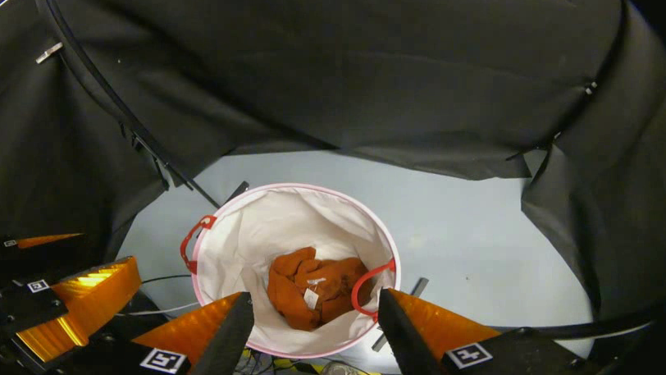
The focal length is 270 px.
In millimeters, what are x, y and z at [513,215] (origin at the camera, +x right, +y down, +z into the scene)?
(712, 127, 850)

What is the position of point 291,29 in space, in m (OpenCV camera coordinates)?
(-0.087, -0.408, 0.496)

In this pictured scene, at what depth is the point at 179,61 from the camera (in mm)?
596

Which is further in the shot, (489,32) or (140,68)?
(140,68)

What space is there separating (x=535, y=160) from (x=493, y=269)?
1.852ft

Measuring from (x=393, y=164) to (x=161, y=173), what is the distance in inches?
45.57

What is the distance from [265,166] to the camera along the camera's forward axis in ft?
3.561

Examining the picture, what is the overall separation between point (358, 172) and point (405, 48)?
0.574m

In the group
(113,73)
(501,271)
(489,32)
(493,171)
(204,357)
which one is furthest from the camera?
(493,171)

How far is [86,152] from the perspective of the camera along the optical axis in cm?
75.1

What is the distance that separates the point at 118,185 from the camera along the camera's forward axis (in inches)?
39.39

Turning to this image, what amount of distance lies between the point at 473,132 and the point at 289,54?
2.136ft

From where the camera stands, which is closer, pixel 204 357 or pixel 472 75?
pixel 204 357

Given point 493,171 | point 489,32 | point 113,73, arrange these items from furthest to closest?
point 493,171
point 113,73
point 489,32

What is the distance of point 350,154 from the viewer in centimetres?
104.4

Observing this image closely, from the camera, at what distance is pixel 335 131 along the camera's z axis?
33.89 inches

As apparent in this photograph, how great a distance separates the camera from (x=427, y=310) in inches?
4.55

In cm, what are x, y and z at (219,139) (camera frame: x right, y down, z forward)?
(-46.3, -22.1, 99.1)

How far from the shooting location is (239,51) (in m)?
0.553

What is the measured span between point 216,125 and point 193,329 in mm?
946

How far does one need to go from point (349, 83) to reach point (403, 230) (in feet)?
1.860

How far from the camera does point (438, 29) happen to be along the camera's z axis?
459 mm

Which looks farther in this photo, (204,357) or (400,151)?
(400,151)
